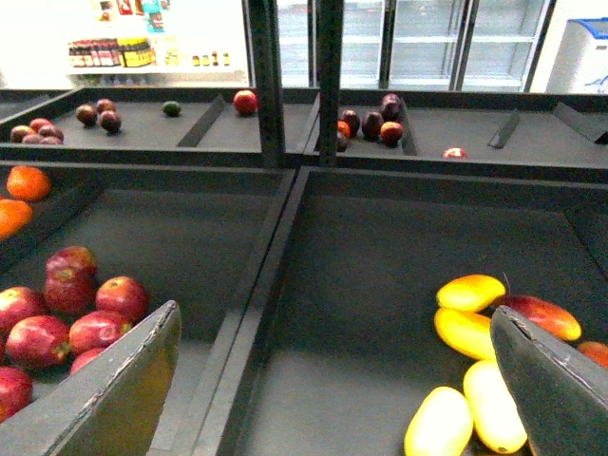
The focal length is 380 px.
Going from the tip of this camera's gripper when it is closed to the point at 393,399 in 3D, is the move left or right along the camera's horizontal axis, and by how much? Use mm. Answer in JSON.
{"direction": "right", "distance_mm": 113}

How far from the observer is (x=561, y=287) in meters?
0.680

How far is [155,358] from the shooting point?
0.276 ft

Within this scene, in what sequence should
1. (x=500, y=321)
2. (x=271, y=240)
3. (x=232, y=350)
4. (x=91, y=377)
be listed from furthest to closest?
1. (x=271, y=240)
2. (x=232, y=350)
3. (x=500, y=321)
4. (x=91, y=377)

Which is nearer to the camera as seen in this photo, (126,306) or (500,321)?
(500,321)

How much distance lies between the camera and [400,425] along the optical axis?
0.480 metres

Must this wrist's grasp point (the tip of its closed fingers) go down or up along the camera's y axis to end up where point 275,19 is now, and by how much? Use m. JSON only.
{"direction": "up", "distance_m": 0.459}

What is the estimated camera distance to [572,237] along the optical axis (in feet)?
2.653

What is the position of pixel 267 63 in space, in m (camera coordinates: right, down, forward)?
(-0.077, -0.354, 0.786)

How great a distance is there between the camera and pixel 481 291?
58.6cm

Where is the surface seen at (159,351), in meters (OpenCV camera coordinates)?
(-0.033, 0.027, 0.085)

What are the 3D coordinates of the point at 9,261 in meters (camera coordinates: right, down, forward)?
(-0.611, 0.060, 0.775)

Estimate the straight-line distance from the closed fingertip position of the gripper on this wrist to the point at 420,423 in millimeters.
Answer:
405

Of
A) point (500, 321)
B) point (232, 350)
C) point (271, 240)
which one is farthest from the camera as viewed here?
point (271, 240)

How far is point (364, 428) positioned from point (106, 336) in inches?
14.52

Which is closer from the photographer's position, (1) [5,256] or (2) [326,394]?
(2) [326,394]

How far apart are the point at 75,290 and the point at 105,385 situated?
66.7cm

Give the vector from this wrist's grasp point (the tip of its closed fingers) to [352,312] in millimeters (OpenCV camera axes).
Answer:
(75, 113, 545)

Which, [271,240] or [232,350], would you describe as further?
[271,240]

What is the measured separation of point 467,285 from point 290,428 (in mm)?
344

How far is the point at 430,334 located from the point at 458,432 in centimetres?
19.2

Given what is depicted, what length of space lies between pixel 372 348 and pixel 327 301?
4.75 inches

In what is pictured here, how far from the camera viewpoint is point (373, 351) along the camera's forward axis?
0.575 metres

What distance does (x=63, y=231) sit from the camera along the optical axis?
87.7cm

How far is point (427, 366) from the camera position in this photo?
54.9 centimetres

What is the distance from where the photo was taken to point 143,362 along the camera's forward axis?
7.9 centimetres

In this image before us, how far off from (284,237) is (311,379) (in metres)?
0.264
